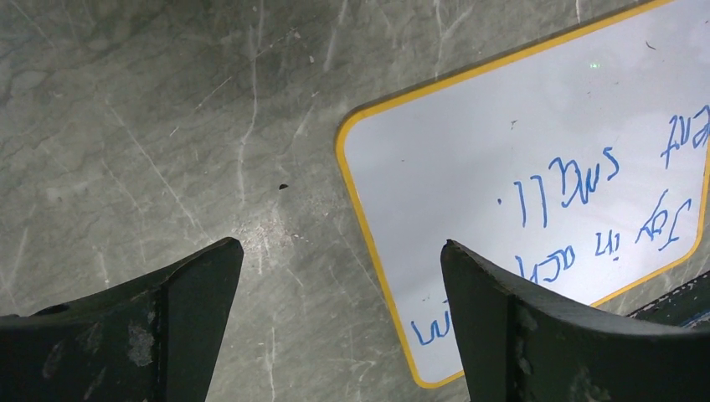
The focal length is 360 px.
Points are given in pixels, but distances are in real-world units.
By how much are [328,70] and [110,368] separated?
0.20 metres

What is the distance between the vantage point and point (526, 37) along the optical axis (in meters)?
0.26

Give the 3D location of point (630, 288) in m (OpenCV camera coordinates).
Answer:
(0.306, 0.094, 0.395)

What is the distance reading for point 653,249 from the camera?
377mm

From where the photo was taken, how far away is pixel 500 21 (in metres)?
0.25

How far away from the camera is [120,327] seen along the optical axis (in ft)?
0.24

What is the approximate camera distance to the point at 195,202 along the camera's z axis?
0.24 m

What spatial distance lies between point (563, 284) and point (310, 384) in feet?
0.86

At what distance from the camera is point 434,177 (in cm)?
27.7

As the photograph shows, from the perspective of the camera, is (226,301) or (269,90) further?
(269,90)

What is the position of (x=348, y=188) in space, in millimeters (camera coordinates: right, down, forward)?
(-4, -10, 262)

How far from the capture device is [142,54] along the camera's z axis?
20.0 cm

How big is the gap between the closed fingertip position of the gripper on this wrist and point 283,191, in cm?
11.2

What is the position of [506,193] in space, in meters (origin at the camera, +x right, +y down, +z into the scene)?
(0.126, -0.009, 0.298)

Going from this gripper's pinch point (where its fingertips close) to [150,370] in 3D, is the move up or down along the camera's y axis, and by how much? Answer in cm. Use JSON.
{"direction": "down", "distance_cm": 2.2}

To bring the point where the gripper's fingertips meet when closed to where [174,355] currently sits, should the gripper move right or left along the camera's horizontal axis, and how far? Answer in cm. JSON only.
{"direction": "left", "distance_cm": 4.2}

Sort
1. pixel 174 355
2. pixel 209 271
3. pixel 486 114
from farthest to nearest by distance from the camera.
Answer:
pixel 486 114
pixel 209 271
pixel 174 355

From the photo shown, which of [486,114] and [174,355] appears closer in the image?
[174,355]

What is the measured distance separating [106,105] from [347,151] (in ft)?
0.48

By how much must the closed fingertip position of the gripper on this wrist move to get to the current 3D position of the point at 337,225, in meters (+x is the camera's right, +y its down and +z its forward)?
(-0.006, -0.001, 0.121)

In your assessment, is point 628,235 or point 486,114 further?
point 628,235

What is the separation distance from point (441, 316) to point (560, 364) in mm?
276

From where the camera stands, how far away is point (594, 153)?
1.016 feet

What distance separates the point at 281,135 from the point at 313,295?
0.13 m

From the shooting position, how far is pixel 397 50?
0.781ft

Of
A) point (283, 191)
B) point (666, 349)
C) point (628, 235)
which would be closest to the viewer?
point (666, 349)

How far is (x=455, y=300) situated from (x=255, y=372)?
23.0cm
